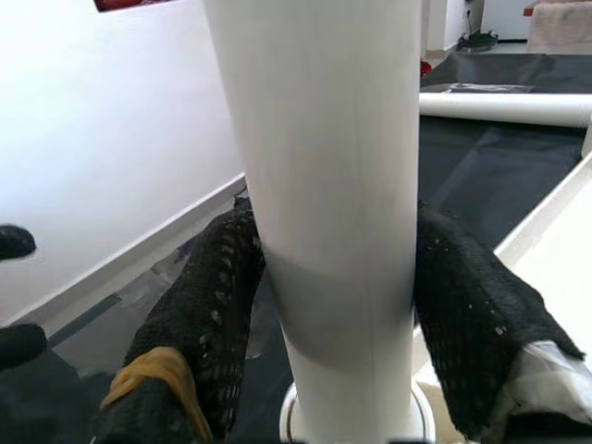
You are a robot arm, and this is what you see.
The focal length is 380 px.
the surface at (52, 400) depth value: 216 millimetres.
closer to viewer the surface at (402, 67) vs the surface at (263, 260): The surface at (402, 67).
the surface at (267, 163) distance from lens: 66 millimetres.
